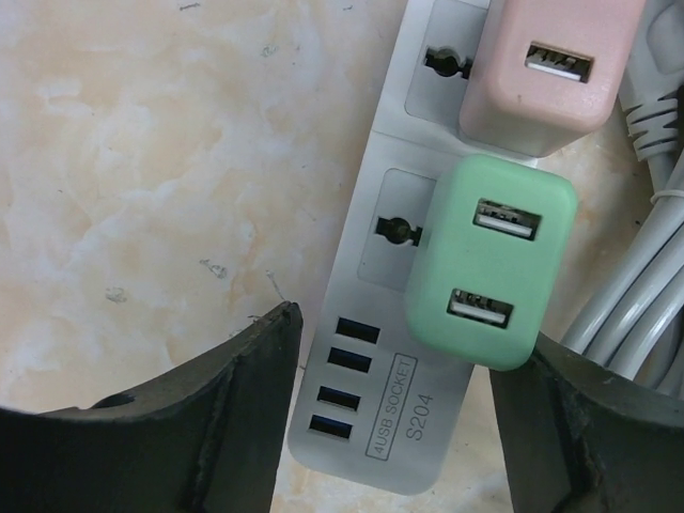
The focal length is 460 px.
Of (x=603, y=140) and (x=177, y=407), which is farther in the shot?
(x=603, y=140)

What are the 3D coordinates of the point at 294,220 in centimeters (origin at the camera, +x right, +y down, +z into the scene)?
(-1.6, -1.3, 16.7)

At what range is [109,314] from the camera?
0.18 meters

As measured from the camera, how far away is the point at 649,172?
0.491 ft

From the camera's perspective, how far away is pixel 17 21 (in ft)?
0.56

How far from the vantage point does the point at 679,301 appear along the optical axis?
0.392ft

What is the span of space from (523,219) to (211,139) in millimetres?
119

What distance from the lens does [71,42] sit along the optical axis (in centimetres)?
17.1

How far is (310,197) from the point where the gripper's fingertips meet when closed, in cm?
5.1

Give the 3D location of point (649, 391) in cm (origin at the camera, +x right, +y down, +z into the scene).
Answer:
(5.4, 2.4, 7.6)

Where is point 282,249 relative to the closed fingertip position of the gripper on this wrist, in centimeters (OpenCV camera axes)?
(-3.7, -2.2, 2.0)

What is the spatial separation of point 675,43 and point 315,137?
115 millimetres

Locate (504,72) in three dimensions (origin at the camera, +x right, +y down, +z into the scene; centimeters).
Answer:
(3.1, -3.5, 8.5)

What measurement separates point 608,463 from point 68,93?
0.636 feet

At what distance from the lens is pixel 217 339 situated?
174 mm

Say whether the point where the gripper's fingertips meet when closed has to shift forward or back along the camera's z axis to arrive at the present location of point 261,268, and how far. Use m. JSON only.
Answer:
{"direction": "forward", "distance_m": 0.022}

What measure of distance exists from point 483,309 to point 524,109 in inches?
1.57

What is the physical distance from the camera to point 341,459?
135 mm

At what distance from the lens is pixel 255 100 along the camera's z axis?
165 mm

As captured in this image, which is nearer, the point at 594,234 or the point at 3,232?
the point at 594,234

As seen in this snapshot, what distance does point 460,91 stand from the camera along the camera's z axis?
0.12 m

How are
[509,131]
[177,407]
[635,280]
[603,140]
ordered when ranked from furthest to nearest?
[603,140], [635,280], [509,131], [177,407]

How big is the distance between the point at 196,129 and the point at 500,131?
0.363 feet

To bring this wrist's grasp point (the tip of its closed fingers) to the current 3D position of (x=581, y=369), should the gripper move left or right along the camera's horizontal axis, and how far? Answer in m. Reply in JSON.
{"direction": "right", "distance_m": 0.031}

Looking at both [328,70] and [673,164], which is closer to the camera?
[673,164]

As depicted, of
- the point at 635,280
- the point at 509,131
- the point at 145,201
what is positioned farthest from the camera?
the point at 145,201

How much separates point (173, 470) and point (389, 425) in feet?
0.25
